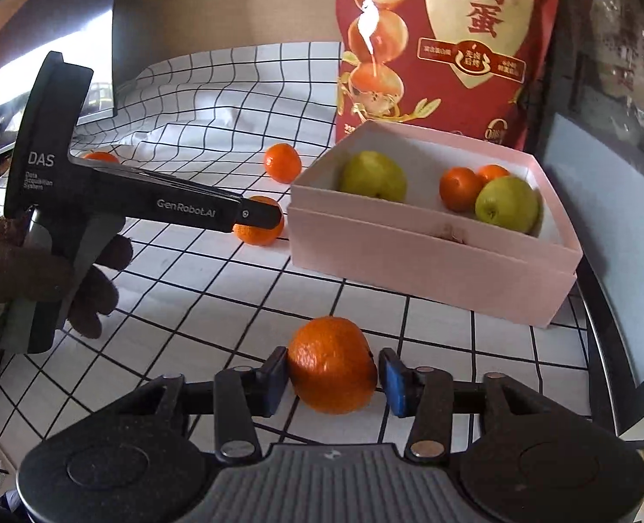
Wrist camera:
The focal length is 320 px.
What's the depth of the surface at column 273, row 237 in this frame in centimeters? About 27.0 centimetres.
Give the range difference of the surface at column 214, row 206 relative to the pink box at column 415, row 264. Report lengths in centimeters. About -3.5 centimetres.
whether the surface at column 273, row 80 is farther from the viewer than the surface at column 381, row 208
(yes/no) Yes.
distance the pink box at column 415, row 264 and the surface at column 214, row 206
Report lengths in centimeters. About 12.9 centimetres.
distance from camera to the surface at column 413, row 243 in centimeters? About 19.5 centimetres.
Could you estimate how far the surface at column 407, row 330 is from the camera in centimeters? About 19.8 centimetres.
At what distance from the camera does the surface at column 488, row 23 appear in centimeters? About 23.3 centimetres.
